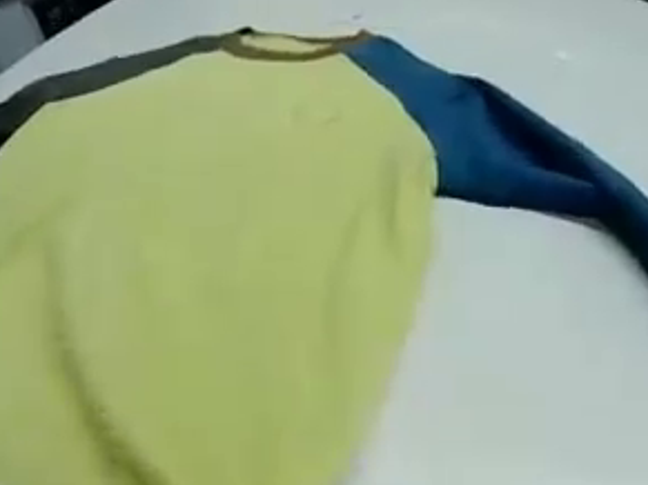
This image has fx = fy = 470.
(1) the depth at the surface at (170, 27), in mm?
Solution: Approximately 514 mm.
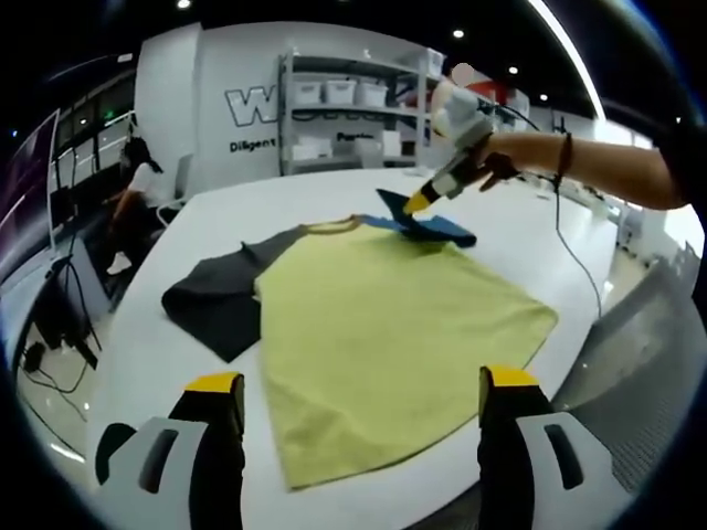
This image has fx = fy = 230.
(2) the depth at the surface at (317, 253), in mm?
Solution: Approximately 378 mm.
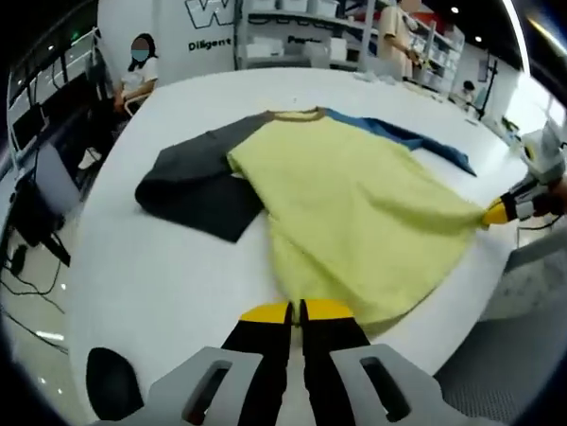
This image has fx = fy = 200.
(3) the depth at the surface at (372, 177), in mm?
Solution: Approximately 261 mm.
